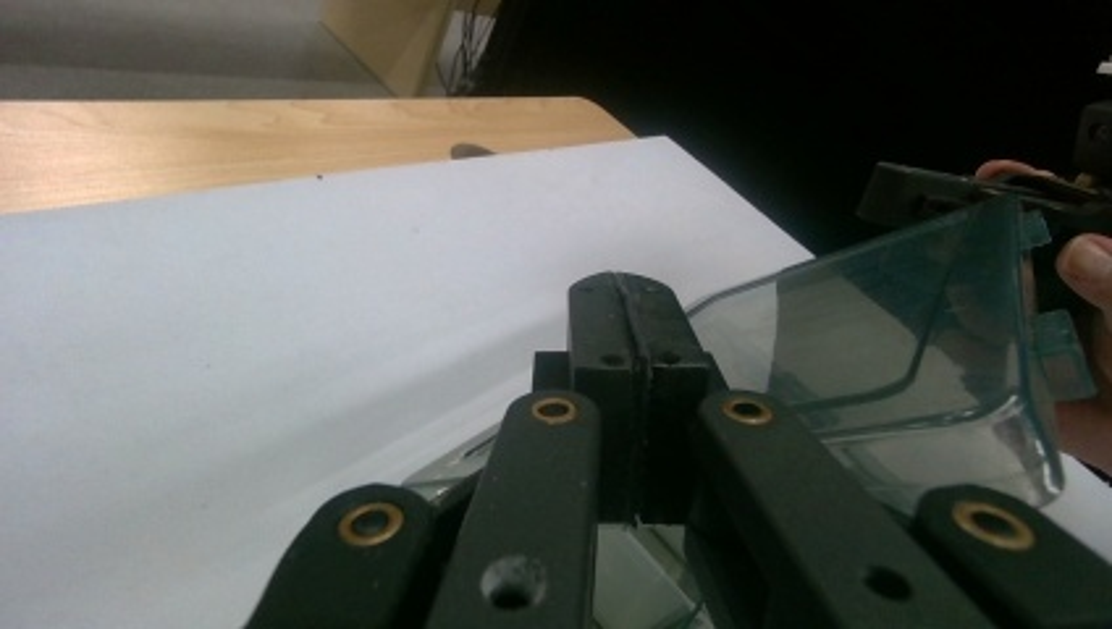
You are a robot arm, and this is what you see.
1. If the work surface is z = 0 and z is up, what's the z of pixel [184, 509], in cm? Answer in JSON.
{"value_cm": 0.0}
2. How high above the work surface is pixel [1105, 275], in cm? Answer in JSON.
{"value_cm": 14.9}
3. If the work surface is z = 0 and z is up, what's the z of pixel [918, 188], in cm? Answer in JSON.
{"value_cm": 13.8}
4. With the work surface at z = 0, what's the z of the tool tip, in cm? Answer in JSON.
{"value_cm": 11.1}
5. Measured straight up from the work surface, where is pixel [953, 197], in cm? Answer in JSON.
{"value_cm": 14.2}
